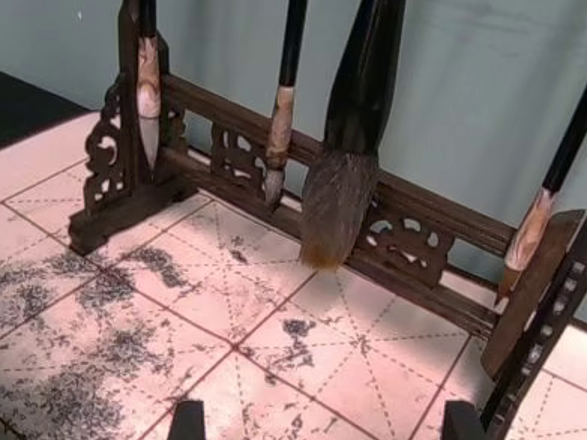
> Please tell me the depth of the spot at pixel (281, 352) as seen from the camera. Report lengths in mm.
317 mm
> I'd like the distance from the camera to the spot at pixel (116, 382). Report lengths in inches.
11.4 in
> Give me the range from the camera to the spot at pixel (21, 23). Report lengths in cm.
51.5 cm
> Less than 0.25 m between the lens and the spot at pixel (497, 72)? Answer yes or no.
no
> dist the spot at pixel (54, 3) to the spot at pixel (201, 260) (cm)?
27.1 cm
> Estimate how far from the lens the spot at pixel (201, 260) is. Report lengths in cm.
37.0 cm
